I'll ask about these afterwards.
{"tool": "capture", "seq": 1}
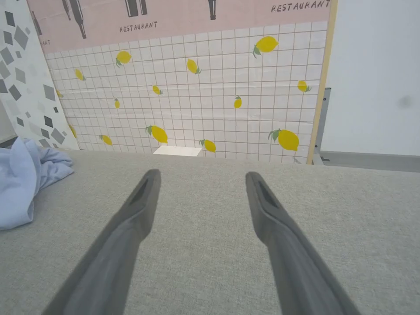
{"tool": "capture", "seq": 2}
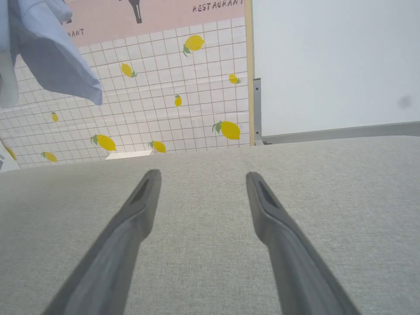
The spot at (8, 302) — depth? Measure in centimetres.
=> 18.4 cm
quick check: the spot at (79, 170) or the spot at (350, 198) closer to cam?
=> The spot at (350, 198)
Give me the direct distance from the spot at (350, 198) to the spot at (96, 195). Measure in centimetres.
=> 34.8 cm
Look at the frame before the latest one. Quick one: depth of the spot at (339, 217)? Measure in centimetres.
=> 27.1 cm
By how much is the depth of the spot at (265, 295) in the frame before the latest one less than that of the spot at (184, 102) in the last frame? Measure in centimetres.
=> 62.9 cm
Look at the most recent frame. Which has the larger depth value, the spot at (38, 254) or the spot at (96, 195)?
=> The spot at (96, 195)
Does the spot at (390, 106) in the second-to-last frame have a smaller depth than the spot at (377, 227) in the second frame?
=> Nope
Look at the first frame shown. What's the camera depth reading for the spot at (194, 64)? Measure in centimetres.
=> 78.5 cm
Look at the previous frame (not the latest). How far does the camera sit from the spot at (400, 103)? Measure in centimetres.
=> 81.2 cm
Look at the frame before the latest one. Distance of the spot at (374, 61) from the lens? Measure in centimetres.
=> 77.4 cm
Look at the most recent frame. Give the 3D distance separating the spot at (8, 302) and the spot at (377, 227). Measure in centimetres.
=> 36.9 cm
